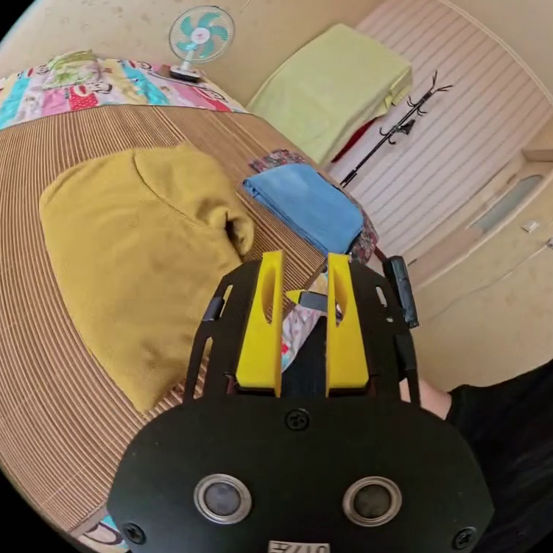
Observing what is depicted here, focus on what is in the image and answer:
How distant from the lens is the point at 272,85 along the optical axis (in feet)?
5.28

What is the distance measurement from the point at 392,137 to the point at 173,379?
2.45 m

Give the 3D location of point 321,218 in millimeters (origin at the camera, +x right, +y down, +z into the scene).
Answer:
(139, -182, 624)

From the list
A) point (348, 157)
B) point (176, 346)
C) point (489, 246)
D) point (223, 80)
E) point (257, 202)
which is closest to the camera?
point (176, 346)

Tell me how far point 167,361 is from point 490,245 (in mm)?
1810

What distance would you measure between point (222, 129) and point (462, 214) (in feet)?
8.38

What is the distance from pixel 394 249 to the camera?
93.72 inches

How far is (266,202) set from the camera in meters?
0.58

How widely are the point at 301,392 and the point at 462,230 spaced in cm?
246.9

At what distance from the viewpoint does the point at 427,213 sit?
1941 millimetres

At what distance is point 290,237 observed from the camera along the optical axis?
1.898ft

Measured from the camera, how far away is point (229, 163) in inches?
24.48

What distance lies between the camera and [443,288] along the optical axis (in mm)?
1180

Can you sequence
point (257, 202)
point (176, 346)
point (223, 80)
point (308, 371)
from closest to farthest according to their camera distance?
point (176, 346) < point (308, 371) < point (257, 202) < point (223, 80)

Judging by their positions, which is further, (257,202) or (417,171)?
(417,171)

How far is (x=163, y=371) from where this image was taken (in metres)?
0.25

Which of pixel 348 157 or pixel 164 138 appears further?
pixel 348 157

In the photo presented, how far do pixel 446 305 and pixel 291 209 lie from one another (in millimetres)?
1195

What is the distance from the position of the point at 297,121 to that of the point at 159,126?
1647 millimetres

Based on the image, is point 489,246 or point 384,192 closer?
point 489,246

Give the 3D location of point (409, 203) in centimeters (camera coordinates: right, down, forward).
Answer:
(153.7, -83.9, 200.3)

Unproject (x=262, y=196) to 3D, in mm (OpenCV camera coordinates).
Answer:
(-45, -231, 578)

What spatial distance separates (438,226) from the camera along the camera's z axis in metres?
1.92
